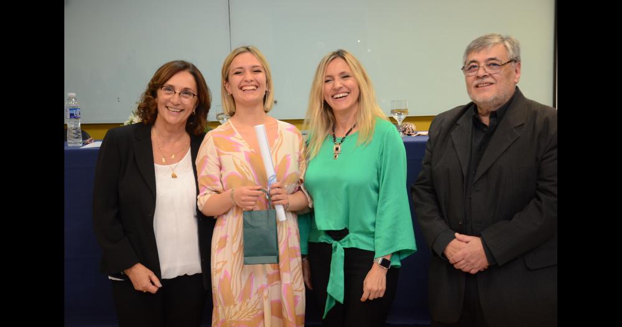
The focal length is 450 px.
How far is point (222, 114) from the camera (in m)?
3.16
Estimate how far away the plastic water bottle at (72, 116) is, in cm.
273.6
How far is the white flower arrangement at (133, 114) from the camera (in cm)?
278.7
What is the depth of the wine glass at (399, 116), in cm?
293.6
